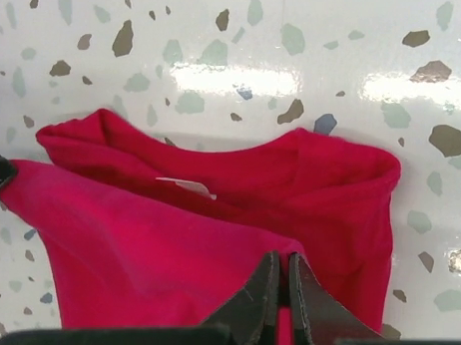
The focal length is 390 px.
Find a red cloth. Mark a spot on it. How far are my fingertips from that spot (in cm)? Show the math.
Where the fingertips would meet: pixel (284, 262), depth ≈ 14.9 cm
Red cloth: pixel (146, 251), depth ≈ 21.0 cm
Forward = object depth - fingertip depth = 21.0 - 14.9 = 6.1 cm
Right of the fingertips ≈ -7.5 cm
Down from the fingertips ≈ 0.1 cm
Total distance = sqrt(forward^2 + right^2 + down^2) = sqrt(6.1^2 + (-7.5)^2 + 0.1^2) = 9.7 cm
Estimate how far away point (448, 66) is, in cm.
21.1
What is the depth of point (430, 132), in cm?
22.1
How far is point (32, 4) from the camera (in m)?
0.274
